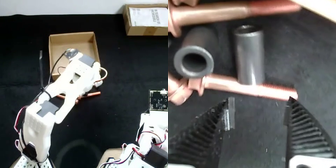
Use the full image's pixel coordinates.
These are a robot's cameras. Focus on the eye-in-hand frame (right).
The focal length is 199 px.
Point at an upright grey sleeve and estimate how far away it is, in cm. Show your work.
Pixel: (249, 55)
Opposite edges: (248, 24), (250, 84)
Apparent span = √((250 - 248)² + (84 - 24)²) = 60 px
True span ≈ 4.2 cm
Depth = focal length · true span / apparent span = 199 · 4.2 / 60 = 13.9 cm
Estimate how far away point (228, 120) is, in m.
0.122
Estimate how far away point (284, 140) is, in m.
0.171
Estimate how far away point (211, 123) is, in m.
0.109
